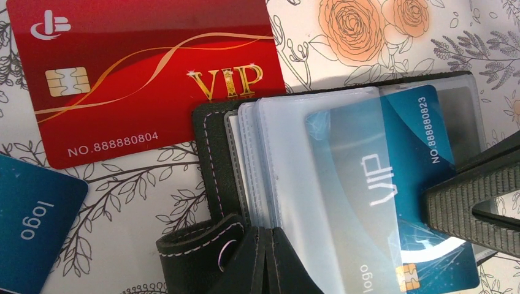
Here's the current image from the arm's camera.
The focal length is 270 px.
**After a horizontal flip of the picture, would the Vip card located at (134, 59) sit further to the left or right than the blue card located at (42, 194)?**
left

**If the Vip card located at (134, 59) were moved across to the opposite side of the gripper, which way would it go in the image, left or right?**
right

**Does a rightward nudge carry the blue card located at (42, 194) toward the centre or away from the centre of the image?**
toward the centre

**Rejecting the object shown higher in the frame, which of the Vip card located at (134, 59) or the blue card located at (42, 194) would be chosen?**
the blue card

